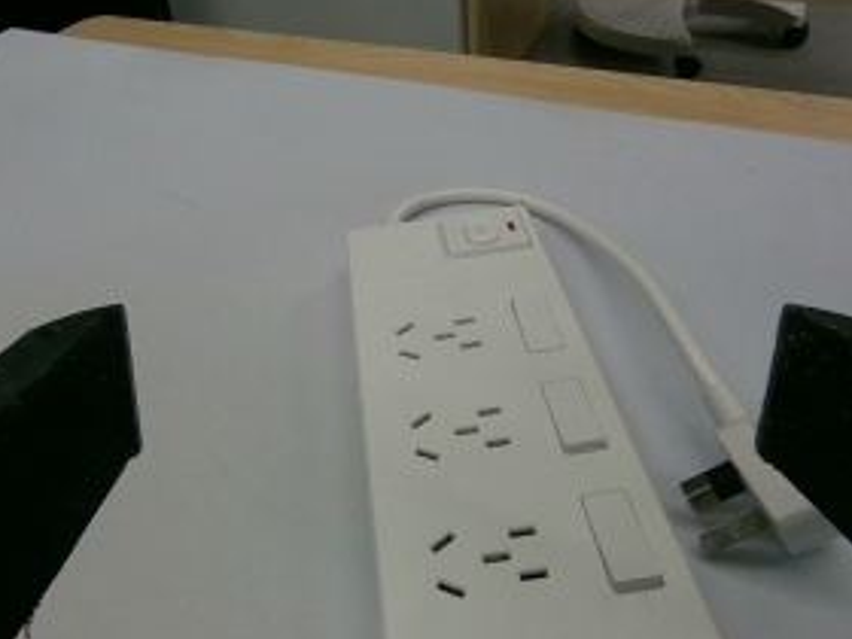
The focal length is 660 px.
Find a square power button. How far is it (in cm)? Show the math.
Location: (479, 232)
Opposite edges: (441, 239), (525, 225)
Apparent span = sqrt((525 - 441)**2 + (239 - 225)**2) = 85 px
True span ~ 3.8 cm
Distance from the camera = focal length * true span / apparent span = 660 * 3.8 / 85 = 29.5 cm
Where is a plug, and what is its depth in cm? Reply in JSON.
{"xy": [783, 515], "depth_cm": 18.3}
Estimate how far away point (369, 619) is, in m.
0.200
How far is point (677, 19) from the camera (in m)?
1.698
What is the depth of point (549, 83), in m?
0.489
